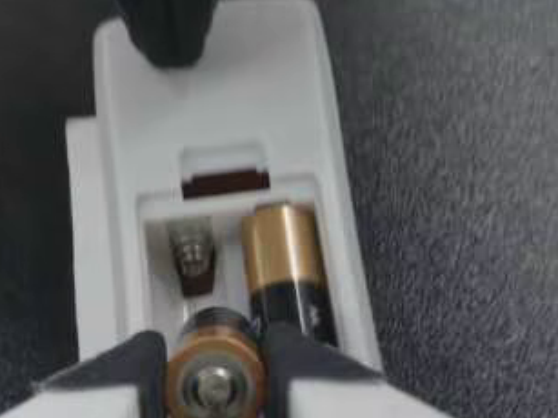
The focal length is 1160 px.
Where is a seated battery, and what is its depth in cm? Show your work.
Location: (288, 280)
Edges: (248, 282), (323, 270)
Size in pixels = sqrt((323 - 248)**2 + (282 - 270)**2) = 76 px
Actual size ~ 1.3 cm
Distance from the camera = focal length * actual size / size in pixels = 1160 * 1.3 / 76 = 19.8 cm
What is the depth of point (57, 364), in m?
0.220
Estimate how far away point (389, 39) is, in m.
0.250
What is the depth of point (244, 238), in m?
0.206
